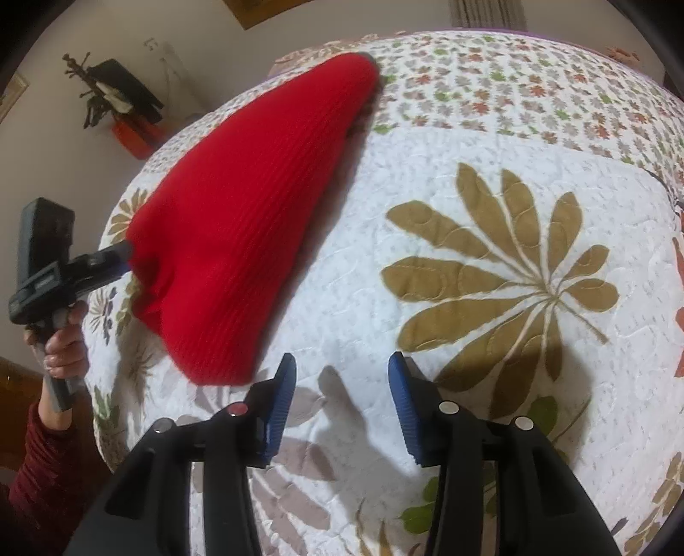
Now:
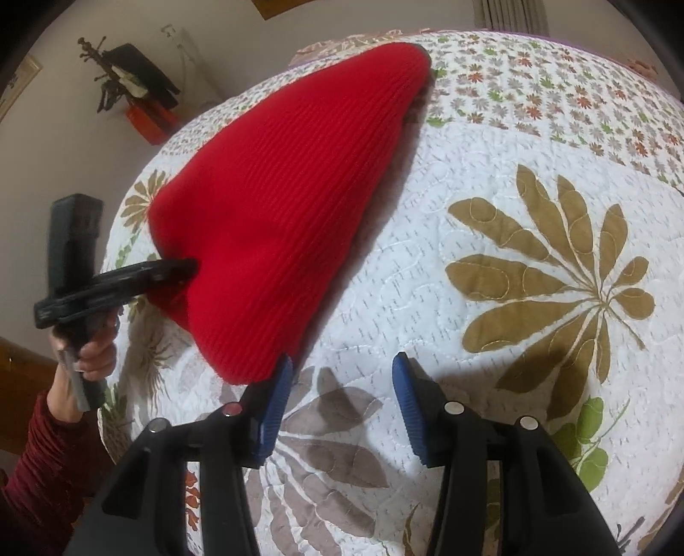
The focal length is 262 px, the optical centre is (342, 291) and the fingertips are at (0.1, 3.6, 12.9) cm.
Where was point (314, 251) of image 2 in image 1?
[259, 264]
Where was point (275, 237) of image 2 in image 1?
[225, 254]
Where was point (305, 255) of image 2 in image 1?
[250, 268]
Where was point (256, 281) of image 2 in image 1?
[211, 293]
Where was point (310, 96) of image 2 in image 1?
[269, 113]
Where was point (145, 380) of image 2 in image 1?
[133, 389]
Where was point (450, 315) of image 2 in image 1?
[384, 317]
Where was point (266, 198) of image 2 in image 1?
[218, 219]
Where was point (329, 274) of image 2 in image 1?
[275, 284]
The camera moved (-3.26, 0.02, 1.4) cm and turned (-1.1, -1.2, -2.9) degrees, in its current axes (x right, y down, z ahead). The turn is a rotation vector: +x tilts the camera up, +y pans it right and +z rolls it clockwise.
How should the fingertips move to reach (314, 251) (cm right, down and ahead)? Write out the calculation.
Same point in image 1: (259, 264)
Lens distortion: small
Corrected for the turn = (259, 264) rotated by (1.1, 1.2, 2.9) degrees = (266, 255)
Shift in x = 266 - 314 = -48 px
Pixels from centre = 266 - 342 = -76 px
Depth = (focal length * move right - pixels from centre * move ahead) / shift = (262 * (-3.26) - (-76) * 1.4) / (-48) = (-854.12 - (-106.4)) / (-48) = -747.72 / (-48) = 15.6 cm
Right of the camera = (x - centre x) * depth / focal length = (314 - 342) * 15.6 / 262 = -1.7 cm
Down from the camera = (y - centre y) * depth / focal length = (251 - 291) * 15.6 / 262 = -2.4 cm
From the fingertips = (right, down, depth) - fingertips = (-1.7, -2.4, 15.6) - (0.1, 3.6, 12.9) = (-1.8, -6.0, 2.7) cm
If I closed now, would that point be between the fingertips? no
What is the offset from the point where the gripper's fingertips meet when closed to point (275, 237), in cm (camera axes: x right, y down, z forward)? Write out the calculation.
Same point in image 1: (225, 254)
Lens distortion: too large to triangulate
Depth by eye: about 14.5 cm
Right of the camera: about -3.9 cm
Down from the camera: about -3.1 cm
From the fingertips = (right, down, depth) - fingertips = (-3.9, -3.1, 14.5) - (0.1, 3.6, 12.9) = (-4.0, -6.7, 1.6) cm
If I closed now, would that point be between the fingertips? no
